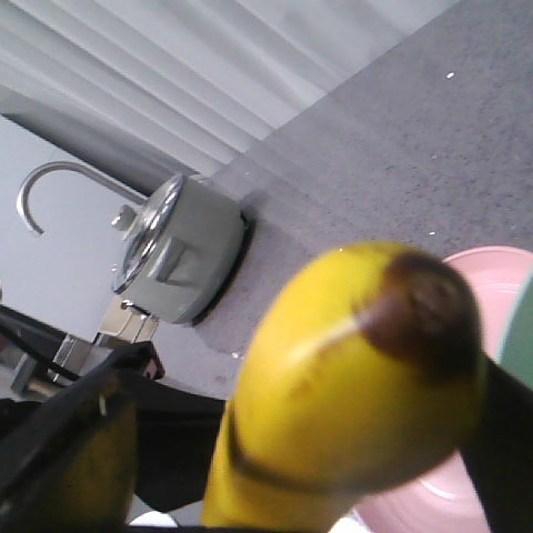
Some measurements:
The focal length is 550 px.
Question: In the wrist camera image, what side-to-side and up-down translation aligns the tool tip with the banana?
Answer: Right: 1 cm, up: 3 cm

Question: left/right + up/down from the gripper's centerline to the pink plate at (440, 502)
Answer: Right: 9 cm, down: 18 cm

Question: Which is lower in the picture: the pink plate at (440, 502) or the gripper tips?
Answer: The pink plate at (440, 502)

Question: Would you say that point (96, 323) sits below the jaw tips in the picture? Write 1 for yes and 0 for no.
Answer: 0

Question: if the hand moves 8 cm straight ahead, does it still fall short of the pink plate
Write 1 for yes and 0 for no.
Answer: 1

